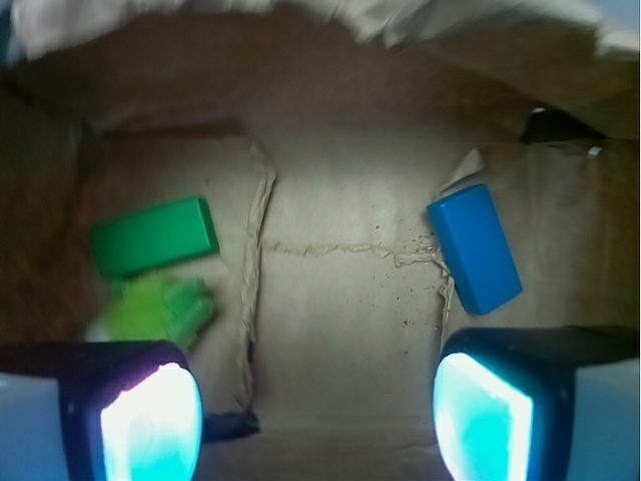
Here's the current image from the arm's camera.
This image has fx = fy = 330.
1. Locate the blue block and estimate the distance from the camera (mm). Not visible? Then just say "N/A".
(473,250), 164 mm
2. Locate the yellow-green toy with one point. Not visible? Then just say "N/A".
(161,310)
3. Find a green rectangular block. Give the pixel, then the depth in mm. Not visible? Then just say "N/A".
(153,237), 176 mm
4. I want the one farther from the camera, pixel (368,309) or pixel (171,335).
Pixel (368,309).
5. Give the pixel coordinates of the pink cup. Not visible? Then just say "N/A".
N/A
